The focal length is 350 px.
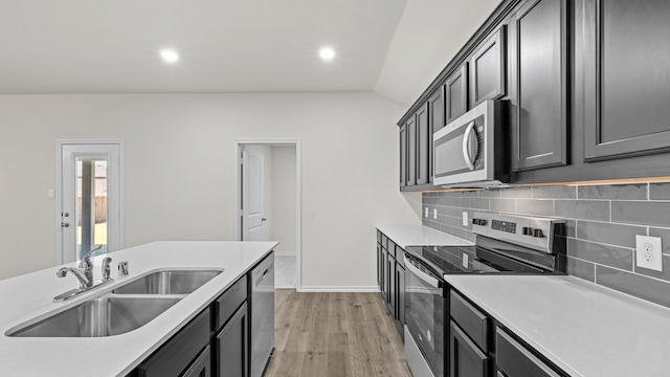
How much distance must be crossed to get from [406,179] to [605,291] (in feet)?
8.75

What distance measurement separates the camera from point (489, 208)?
8.40 feet

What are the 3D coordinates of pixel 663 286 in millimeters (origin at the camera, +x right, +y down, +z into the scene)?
(1097, 327, 1180)

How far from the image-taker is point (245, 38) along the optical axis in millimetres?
3160

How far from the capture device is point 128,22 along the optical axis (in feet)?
9.39

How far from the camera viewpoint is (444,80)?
2613mm

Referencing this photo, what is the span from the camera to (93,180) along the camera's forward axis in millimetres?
4777

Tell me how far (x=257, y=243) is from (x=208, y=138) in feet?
7.91

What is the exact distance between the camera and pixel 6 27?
2986mm

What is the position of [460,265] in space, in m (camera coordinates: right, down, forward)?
(0.68, 0.42, 1.92)

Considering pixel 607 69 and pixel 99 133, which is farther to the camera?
pixel 99 133

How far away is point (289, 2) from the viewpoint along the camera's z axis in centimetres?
257

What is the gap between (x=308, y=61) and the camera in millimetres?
3660

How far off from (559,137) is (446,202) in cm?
233

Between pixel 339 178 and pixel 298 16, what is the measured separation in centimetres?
226

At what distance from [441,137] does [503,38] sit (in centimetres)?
84

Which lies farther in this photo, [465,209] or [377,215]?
[377,215]

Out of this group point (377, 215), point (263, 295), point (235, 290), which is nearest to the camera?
point (235, 290)

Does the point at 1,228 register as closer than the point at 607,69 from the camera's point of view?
No

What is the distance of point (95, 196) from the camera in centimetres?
477

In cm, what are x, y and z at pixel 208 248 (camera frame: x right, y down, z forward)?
(-92, 44, 256)

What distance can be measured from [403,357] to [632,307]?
73.3 inches

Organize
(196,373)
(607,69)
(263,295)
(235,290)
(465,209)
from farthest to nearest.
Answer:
(465,209) → (263,295) → (235,290) → (196,373) → (607,69)
